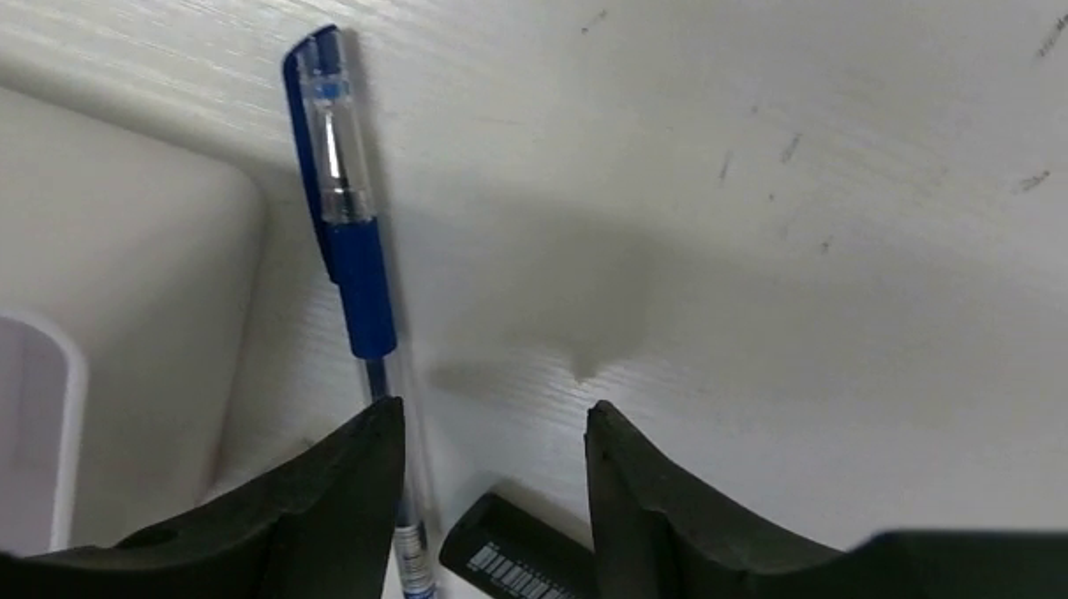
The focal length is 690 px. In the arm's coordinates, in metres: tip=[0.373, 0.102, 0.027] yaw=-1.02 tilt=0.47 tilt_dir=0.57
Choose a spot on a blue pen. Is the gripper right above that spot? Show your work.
Blue pen: pixel (318, 83)
Going straight down, the gripper lands at: (495, 387)
Gap right in the image ≈ -0.030 m
Gap up in the image ≈ 0.068 m
Image right, in the arm's axes = (cos(yaw), sin(yaw)) = (cos(-1.02), sin(-1.02)) = (0.523, -0.852)
Image up, in the arm's axes = (-sin(yaw), cos(yaw)) = (0.852, 0.523)
Move = gap right × image right + gap up × image up = -0.030 × (0.523, -0.852) + 0.068 × (0.852, 0.523) = (0.042, 0.061) m
Goal = tip + move = (0.373, 0.102) + (0.042, 0.061) = (0.415, 0.163) m
Length of the move = √(0.042² + 0.061²) = 0.074 m
Lined up (within 0.02 m)? 0.074 ≥ 0.02, so no
